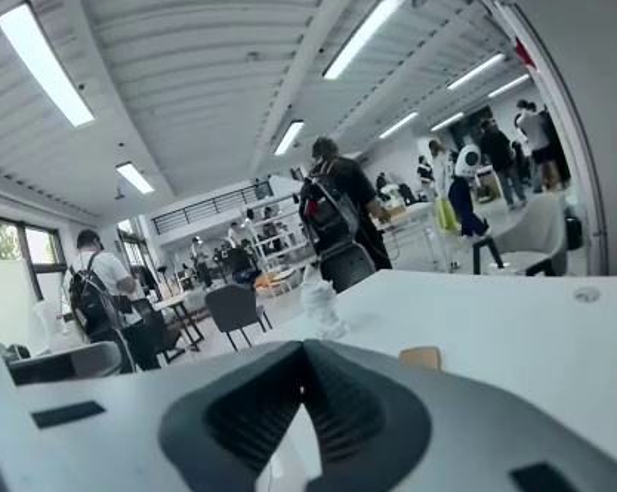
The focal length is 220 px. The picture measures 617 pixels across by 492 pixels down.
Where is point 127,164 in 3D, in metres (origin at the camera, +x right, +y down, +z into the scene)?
(-2.216, -0.961, 2.174)

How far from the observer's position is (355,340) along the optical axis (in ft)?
1.79

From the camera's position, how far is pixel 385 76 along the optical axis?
123.60 inches

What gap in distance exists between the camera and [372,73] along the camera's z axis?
2960mm

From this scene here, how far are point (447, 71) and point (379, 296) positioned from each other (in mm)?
5108

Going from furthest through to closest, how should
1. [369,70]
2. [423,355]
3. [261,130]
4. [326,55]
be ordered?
[261,130]
[369,70]
[326,55]
[423,355]

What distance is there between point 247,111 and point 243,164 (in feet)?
5.62

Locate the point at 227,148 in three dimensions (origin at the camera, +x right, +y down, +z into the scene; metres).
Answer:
(-1.529, -1.817, 3.801)

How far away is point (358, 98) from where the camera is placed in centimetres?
370.8

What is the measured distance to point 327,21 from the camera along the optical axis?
1.50m

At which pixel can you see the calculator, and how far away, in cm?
(419,358), 36.5 cm

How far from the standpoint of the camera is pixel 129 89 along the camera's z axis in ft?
4.96

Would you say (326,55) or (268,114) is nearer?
(326,55)

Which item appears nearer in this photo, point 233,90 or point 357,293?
point 357,293

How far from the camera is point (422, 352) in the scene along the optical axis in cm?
37.5

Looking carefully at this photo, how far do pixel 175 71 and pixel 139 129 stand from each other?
101.3 cm

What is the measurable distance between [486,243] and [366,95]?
12.773ft

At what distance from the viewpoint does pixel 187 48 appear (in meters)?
1.41
